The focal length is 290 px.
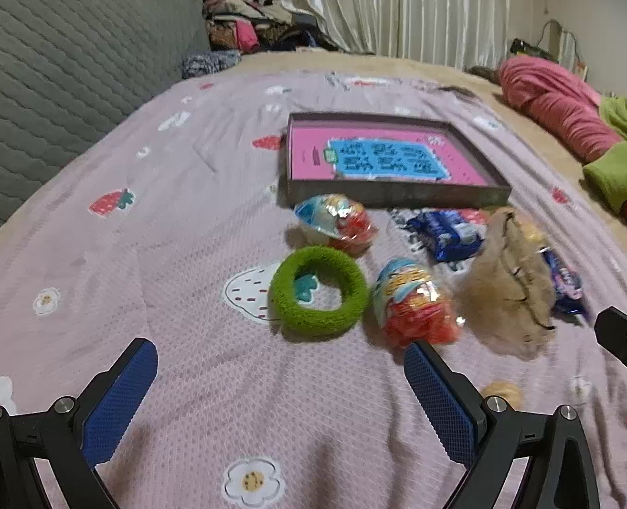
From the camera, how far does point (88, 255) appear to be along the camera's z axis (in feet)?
0.796

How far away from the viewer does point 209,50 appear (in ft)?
4.358

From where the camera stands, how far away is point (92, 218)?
0.924 ft

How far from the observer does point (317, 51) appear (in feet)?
5.006

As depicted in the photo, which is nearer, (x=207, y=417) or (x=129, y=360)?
(x=129, y=360)

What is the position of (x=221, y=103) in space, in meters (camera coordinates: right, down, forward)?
(-0.200, -0.340, 0.578)

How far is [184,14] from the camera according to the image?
967 mm

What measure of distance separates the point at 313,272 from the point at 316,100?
48.0cm

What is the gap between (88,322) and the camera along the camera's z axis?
189 mm

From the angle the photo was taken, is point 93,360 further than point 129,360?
Yes

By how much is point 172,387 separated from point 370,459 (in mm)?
133

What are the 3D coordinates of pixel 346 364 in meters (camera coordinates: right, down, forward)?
(0.023, 0.073, 0.187)

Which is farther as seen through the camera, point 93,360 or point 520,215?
point 520,215

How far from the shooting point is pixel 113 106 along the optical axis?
598mm

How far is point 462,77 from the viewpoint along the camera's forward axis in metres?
1.129

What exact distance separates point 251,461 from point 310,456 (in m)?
0.034

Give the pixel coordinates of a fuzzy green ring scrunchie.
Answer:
(318, 292)

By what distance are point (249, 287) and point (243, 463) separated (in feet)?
0.442
